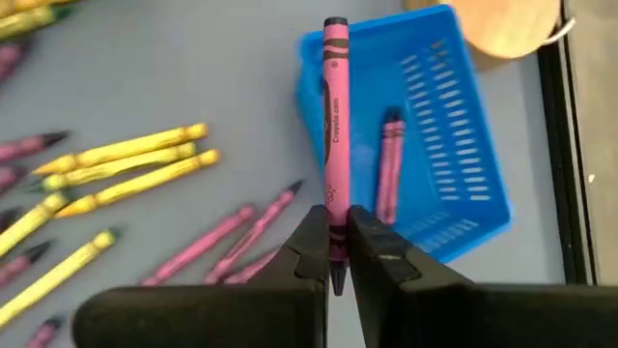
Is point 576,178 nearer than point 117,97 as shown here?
No

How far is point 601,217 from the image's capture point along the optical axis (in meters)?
0.31

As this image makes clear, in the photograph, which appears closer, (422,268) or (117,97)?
(422,268)

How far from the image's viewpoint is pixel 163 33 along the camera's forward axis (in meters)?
0.20

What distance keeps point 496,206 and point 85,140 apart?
10.39 inches

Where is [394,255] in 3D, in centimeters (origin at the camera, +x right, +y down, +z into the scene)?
(2.0, 1.9, 7.2)

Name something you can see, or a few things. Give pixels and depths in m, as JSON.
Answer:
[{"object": "blue tray", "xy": [435, 126], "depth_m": 0.236}]

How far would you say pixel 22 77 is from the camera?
0.17 metres

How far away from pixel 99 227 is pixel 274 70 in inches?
5.82

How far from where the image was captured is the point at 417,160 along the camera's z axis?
252 millimetres

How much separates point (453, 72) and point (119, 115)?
215 millimetres

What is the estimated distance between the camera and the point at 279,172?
0.716 ft

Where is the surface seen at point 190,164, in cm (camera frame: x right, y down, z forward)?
(-7.2, -0.5, 19.4)

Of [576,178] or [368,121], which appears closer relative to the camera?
[368,121]

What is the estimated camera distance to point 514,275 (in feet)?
0.94

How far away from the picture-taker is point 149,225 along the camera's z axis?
0.19 meters

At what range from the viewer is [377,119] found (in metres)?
0.24
